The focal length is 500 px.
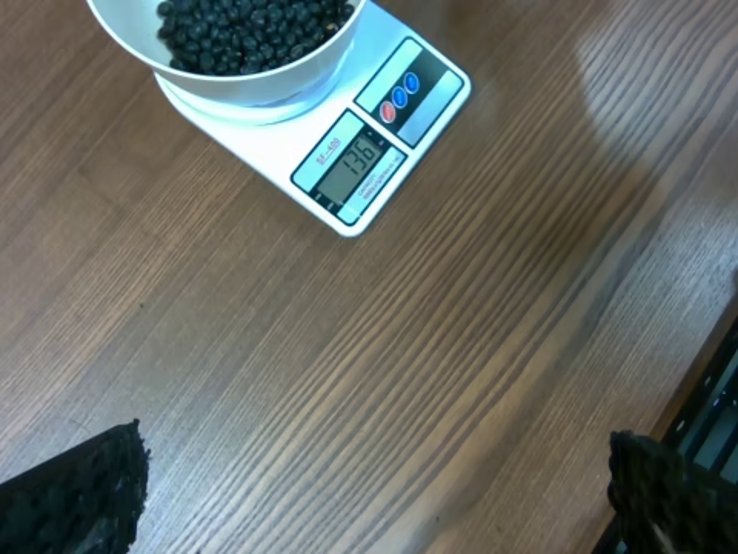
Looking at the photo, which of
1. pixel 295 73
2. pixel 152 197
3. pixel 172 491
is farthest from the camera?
pixel 152 197

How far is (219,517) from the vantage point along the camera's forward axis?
0.333m

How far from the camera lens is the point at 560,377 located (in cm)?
35.0

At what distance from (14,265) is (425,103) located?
0.311 m

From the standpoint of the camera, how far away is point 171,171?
367mm

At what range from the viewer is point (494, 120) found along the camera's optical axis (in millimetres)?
377

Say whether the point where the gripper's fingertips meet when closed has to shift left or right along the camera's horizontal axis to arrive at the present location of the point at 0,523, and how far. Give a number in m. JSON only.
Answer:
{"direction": "left", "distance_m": 0.049}

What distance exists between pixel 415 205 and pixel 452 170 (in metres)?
0.039

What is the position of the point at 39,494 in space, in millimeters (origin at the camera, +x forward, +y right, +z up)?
(70, -45, -30)

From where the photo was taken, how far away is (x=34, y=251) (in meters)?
0.357

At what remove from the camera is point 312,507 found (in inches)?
13.18

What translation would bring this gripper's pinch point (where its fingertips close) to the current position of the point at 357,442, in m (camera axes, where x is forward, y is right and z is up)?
(0.246, -0.010, -0.079)

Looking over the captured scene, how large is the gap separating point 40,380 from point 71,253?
89 mm

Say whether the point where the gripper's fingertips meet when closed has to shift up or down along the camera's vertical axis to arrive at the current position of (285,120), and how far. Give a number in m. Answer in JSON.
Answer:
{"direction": "up", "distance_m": 0.142}

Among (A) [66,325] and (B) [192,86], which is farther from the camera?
(A) [66,325]

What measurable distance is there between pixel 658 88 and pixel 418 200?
21.5cm

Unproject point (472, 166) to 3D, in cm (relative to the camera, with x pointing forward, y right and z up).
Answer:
(37.1, 7.8, 8.2)

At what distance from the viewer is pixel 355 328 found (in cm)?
35.2

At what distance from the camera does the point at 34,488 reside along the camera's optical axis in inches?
2.74

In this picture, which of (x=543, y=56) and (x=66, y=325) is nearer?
(x=66, y=325)

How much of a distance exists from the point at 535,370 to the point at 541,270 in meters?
0.073

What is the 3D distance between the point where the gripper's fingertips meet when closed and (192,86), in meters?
0.254

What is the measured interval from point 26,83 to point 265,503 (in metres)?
0.349

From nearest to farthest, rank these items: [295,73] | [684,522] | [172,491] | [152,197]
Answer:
[684,522]
[295,73]
[172,491]
[152,197]

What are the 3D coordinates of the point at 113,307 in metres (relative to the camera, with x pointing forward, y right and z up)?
(0.352, -0.177, -0.021)

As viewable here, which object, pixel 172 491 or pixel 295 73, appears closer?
pixel 295 73

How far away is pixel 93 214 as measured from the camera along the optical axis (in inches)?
14.22
